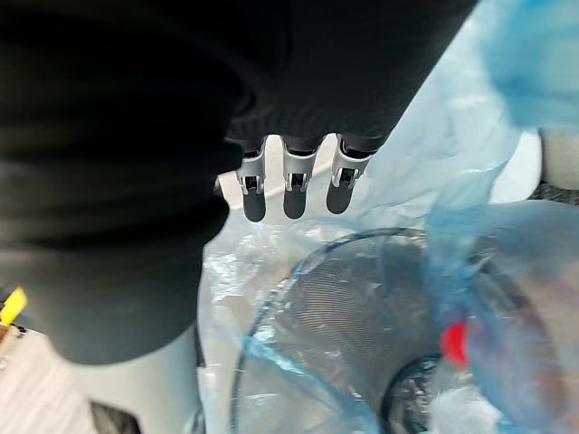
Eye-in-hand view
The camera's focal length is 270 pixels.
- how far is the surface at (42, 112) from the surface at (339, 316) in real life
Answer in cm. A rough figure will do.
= 25
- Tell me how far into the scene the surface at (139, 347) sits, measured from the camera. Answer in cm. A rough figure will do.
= 6
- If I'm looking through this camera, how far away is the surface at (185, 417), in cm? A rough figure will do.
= 8
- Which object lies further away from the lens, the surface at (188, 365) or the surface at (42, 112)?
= surface at (188, 365)
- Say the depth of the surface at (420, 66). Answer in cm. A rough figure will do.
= 6
